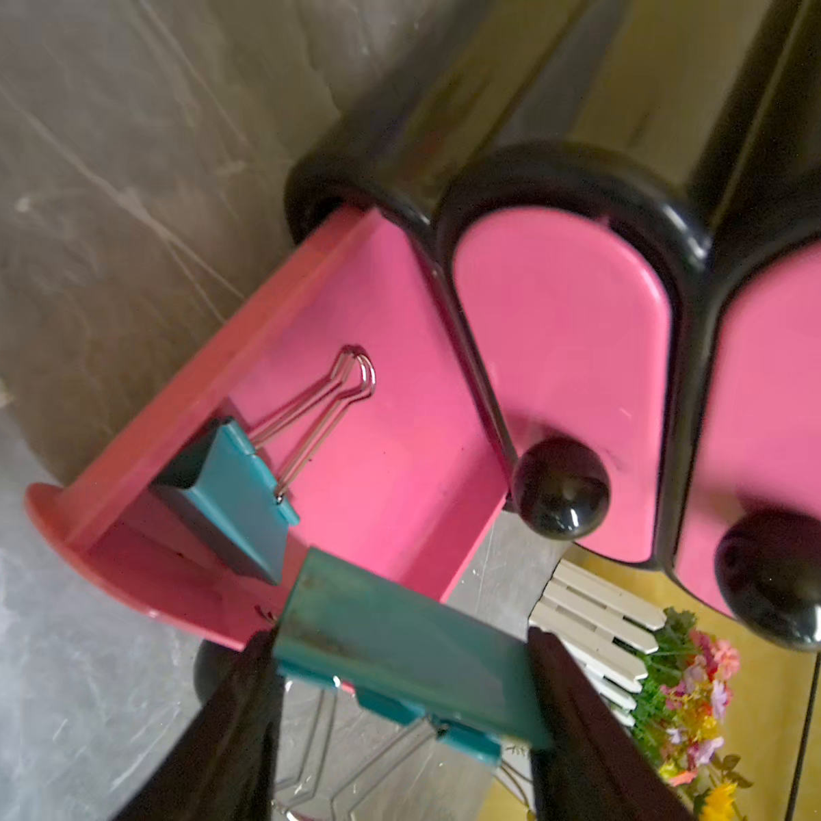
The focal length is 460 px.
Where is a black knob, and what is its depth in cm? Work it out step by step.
Position in the image: (791, 571)
Endpoints: (772, 641), (818, 520)
Size in pixels = sqrt((818 - 772)^2 + (641 - 520)^2) = 129 px
Real size ≈ 2.9 cm
Distance = focal length * real size / size in pixels = 460 * 2.9 / 129 = 10.3 cm
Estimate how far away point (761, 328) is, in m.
0.080
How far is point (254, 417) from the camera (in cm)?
14.9
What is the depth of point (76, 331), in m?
0.115
